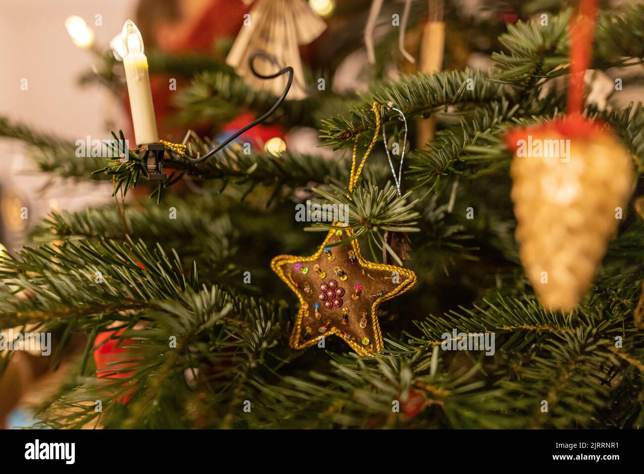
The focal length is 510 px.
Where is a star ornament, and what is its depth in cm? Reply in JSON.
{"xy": [340, 293], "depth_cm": 30.7}
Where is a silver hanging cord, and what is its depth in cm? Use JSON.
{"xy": [389, 156], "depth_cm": 30.7}
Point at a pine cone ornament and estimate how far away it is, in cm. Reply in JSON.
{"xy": [566, 203], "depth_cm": 28.0}
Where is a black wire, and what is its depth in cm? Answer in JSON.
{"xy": [264, 115], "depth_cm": 30.4}
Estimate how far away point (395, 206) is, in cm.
26.2
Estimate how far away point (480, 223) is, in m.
0.376
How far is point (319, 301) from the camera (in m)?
0.309
